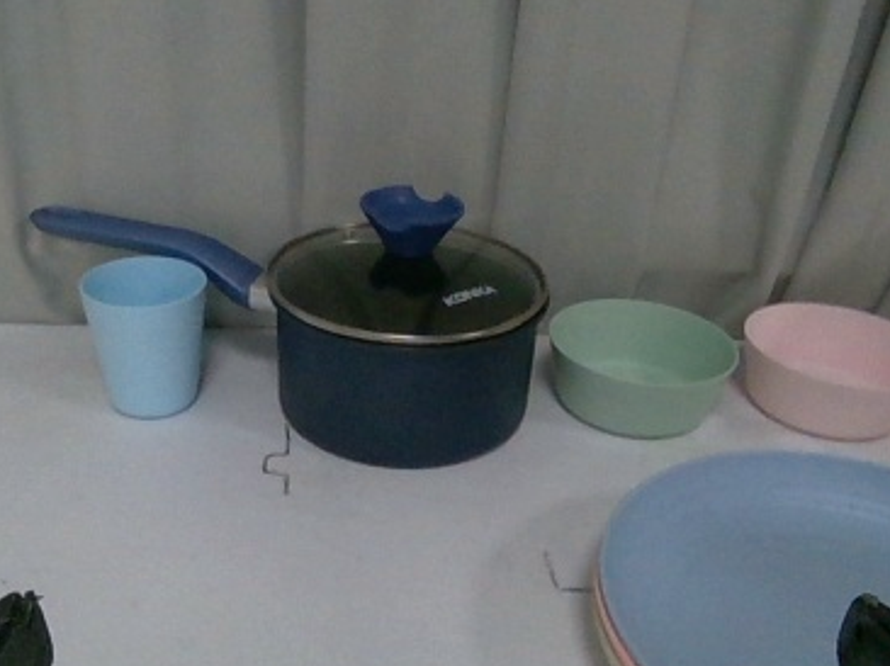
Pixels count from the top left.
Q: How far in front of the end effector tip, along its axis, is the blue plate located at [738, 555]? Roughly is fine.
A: It's 30 centimetres.
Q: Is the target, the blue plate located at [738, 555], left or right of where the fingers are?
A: I'd say right.
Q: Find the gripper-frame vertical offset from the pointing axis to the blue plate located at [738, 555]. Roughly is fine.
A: Go 24 centimetres down.
